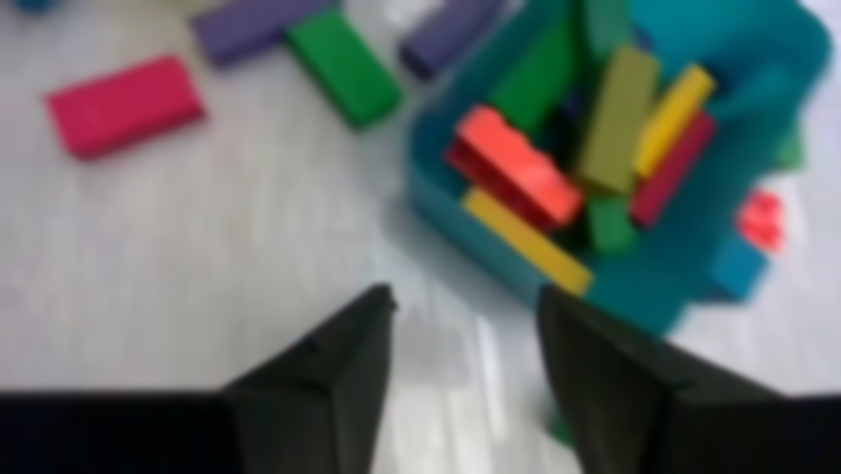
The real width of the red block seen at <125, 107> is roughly 3 cm.
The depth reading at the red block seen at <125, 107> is 19 cm.
